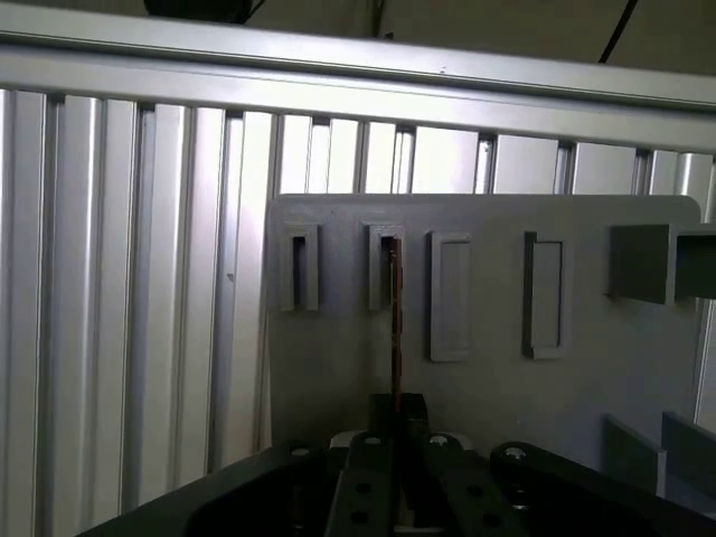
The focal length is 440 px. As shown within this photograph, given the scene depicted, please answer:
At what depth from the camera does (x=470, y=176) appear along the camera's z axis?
209mm

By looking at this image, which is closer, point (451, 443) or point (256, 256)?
point (451, 443)

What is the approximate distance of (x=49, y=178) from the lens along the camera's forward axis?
0.658 ft

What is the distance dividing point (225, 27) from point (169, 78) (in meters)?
0.034

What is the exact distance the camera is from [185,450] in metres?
0.211

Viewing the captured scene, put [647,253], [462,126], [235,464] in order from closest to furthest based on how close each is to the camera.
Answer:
[235,464]
[647,253]
[462,126]

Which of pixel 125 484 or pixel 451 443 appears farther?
pixel 125 484

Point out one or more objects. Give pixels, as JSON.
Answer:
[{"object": "ram", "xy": [395, 302]}]

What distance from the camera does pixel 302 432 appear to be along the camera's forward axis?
20.5 centimetres

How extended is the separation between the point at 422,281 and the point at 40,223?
0.577 feet

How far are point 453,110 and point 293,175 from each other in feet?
0.265

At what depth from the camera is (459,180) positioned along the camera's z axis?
0.208 metres

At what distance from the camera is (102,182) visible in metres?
0.201

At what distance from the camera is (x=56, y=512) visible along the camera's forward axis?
0.686ft

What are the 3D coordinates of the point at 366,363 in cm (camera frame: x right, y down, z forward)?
(0.4, 4.1, 20.5)

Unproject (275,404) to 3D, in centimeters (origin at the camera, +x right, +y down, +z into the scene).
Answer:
(-3.8, 6.1, 20.4)

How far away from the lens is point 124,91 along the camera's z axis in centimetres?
19.7

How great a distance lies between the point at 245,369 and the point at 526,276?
13.9 centimetres
